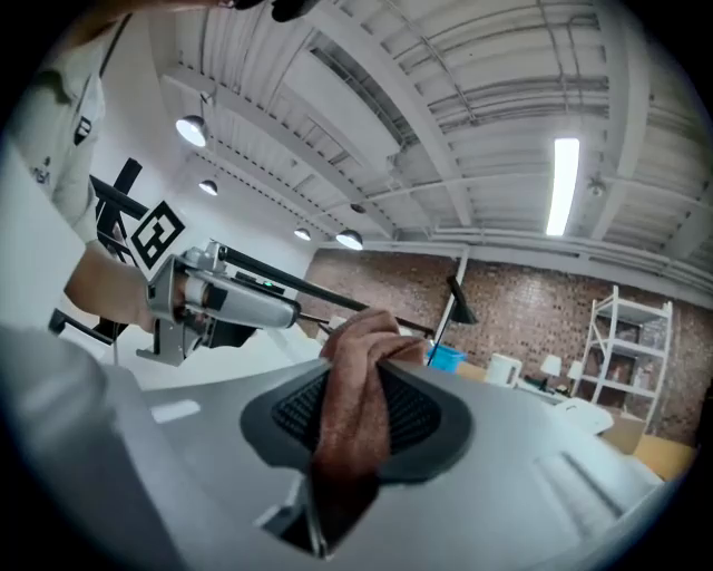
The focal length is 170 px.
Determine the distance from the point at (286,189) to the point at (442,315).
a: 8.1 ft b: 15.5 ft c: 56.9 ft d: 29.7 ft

b

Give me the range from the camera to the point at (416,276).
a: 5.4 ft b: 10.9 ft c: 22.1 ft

b

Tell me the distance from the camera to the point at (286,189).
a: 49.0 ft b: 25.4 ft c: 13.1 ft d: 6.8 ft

c

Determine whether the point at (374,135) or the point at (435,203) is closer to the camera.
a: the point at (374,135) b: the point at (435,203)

a

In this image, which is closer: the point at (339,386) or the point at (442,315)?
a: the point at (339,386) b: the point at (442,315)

a

